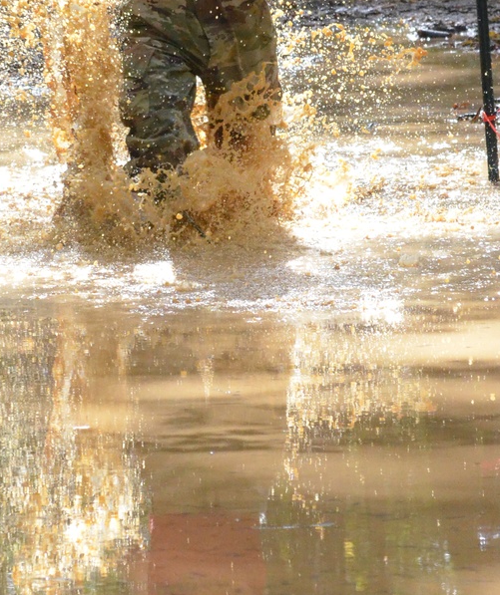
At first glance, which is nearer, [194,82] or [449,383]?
[449,383]

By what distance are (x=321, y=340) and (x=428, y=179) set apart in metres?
5.43

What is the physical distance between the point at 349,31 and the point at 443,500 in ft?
61.0

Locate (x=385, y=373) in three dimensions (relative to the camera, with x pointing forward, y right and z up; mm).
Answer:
(9128, 378, -211)

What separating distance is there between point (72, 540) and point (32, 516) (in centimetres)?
28

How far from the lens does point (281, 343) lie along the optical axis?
9.82 metres

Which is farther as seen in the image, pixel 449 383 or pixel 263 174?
pixel 263 174

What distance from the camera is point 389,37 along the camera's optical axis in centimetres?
2465

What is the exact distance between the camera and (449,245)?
12466 millimetres

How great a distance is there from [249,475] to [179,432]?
0.71 metres

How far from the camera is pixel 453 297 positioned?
10861 millimetres

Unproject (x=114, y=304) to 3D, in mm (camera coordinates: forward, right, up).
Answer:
(10947, -454, -23)

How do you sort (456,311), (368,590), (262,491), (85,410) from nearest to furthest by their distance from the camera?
(368,590), (262,491), (85,410), (456,311)

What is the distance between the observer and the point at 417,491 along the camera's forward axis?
7.19 metres

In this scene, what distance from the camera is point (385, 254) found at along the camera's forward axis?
12198 mm

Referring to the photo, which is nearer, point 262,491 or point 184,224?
point 262,491

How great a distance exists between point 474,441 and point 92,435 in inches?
37.9

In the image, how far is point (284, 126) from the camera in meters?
13.3

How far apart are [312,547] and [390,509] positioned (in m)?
0.44

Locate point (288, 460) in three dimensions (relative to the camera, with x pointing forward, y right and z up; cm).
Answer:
(766, 9, -38)

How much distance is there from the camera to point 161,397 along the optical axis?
878 centimetres

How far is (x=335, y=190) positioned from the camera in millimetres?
14515

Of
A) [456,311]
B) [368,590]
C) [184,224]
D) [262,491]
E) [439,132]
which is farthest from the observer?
[439,132]
